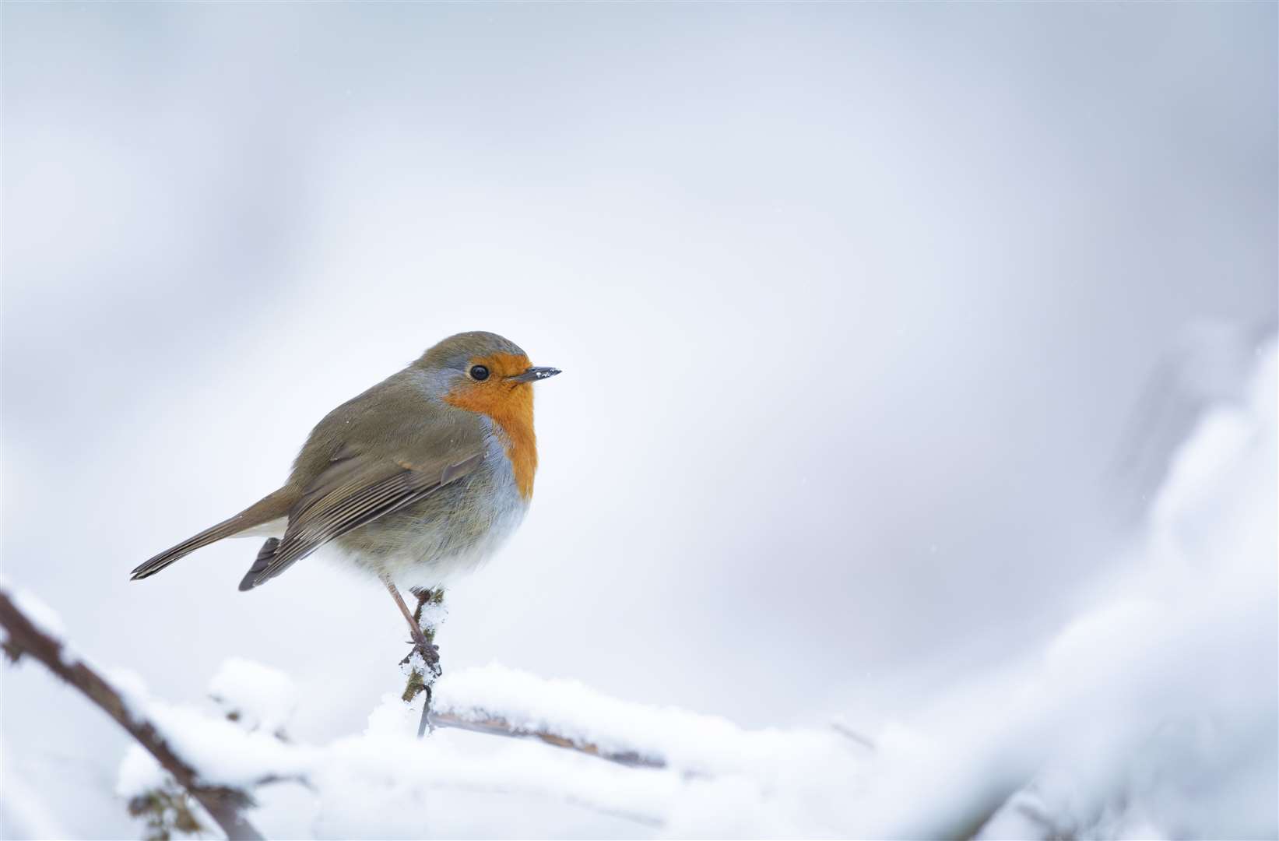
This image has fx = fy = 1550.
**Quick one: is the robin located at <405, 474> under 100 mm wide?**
yep

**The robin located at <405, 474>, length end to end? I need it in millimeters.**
134 mm

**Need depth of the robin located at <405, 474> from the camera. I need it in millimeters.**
436 mm

